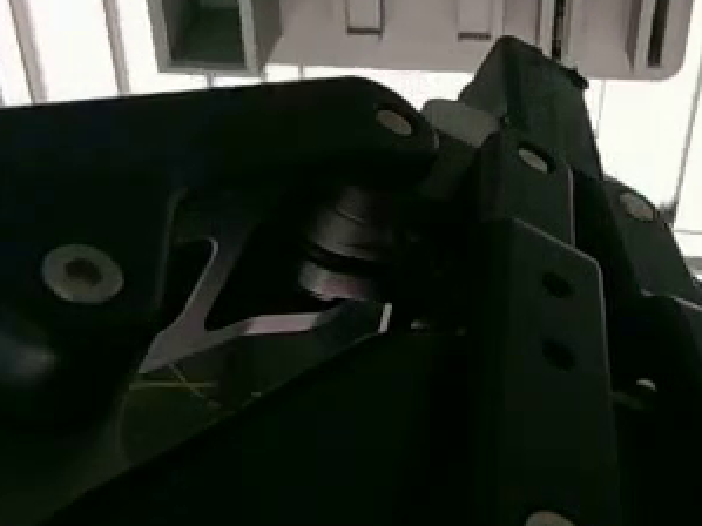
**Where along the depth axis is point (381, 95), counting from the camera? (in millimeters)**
119 mm.

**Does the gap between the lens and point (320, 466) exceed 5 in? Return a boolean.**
False

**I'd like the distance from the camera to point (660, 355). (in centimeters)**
9.9 cm.

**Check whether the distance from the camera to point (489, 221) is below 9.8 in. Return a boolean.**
True

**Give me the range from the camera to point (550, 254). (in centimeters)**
9.9 cm.

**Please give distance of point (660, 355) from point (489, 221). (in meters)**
0.024 m.

